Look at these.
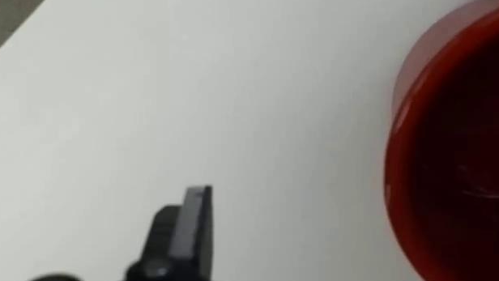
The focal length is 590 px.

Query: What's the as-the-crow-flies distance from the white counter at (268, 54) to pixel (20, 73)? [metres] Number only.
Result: 0.11
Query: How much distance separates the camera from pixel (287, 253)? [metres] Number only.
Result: 0.25
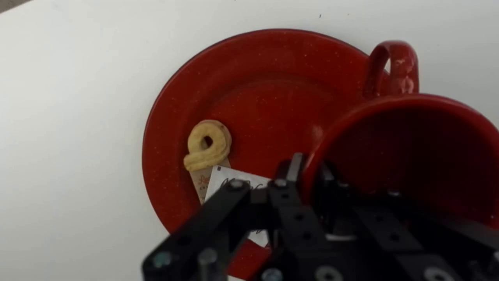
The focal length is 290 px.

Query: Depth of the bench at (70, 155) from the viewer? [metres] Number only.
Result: 0.31
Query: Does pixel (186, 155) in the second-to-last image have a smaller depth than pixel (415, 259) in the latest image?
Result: no
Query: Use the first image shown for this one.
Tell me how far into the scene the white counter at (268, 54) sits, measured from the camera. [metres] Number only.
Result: 0.23
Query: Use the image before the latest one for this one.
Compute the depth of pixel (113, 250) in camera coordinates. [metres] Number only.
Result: 0.27
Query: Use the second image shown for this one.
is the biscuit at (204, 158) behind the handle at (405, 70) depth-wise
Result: yes
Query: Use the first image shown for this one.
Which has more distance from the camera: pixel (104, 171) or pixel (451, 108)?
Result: pixel (104, 171)
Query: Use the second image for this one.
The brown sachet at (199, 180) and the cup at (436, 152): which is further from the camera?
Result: brown sachet
